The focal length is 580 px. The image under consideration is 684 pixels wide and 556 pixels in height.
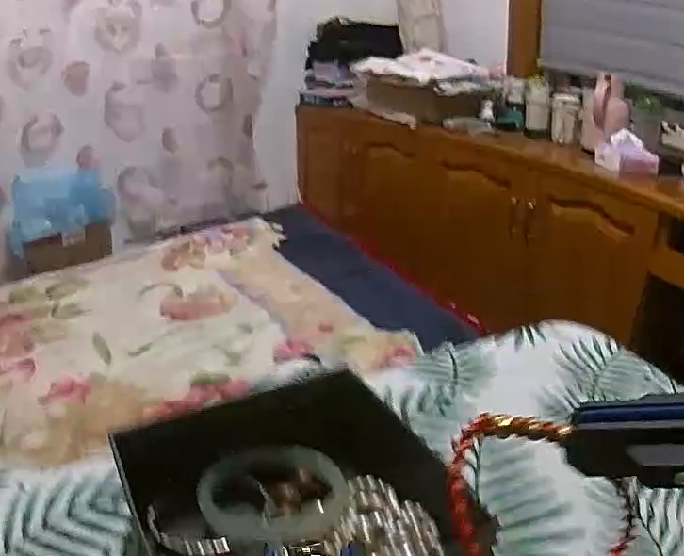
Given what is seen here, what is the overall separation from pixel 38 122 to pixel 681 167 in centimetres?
202.9

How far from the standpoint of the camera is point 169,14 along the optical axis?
1872 millimetres

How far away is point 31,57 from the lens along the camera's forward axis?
1670 millimetres

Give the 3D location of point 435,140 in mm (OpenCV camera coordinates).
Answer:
(285, -427, 1735)

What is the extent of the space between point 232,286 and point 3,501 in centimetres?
95.0

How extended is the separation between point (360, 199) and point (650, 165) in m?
1.047

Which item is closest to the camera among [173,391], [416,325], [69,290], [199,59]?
[173,391]

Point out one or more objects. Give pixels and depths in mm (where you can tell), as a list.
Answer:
- black jewelry box [365,404]: 284 mm
- bracelet [474,528]
- wooden cabinet [497,217]: 1591 mm
- pale jade bangle [272,494]
- floral quilt [83,338]: 1010 mm

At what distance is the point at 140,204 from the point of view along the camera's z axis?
204.5 centimetres

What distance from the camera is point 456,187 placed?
1.699 metres

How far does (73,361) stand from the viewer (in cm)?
93.2

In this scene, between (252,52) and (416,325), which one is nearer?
(416,325)

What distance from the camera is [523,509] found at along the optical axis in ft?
0.927

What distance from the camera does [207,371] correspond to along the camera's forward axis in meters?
0.897

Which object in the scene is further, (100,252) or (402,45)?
(402,45)

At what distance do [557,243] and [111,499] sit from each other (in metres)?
1.365

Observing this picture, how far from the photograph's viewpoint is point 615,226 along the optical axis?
129.1cm

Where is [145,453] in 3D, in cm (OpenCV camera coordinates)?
(-9.2, 8.0, 25.2)
